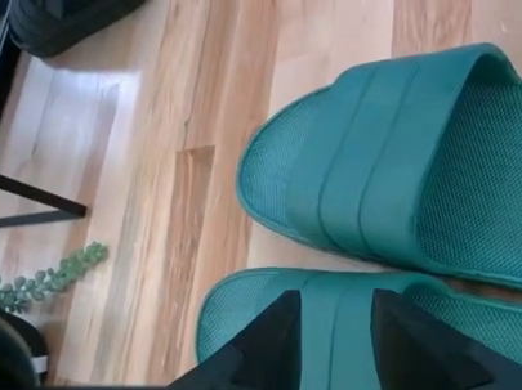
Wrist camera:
end effector to the teal slide at (447, 167) axial:
9.2 centimeters
horizontal and vertical end effector correction for the teal slide at (447, 167):
Right 5.6 centimeters / up 2.0 centimeters
sideways move to the trailing green sprig at (9, 296):
Left 24.9 centimeters
